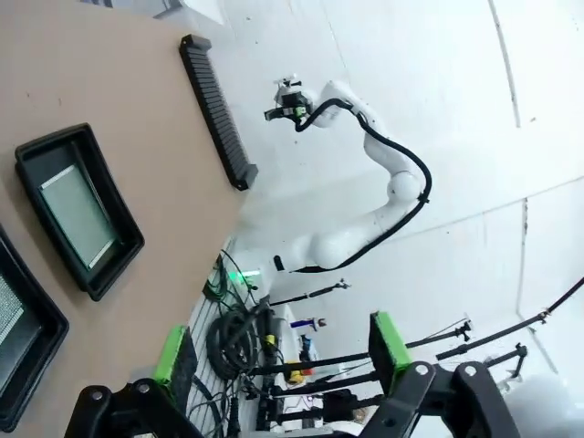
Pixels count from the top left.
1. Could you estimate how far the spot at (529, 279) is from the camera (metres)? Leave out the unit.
2.43
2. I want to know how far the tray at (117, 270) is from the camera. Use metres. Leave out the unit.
0.36
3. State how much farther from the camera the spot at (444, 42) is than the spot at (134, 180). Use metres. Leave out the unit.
1.20
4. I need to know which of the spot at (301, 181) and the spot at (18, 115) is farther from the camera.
spot at (301, 181)
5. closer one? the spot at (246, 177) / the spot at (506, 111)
spot at (246, 177)
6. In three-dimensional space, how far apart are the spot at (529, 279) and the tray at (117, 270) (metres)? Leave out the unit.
3.22
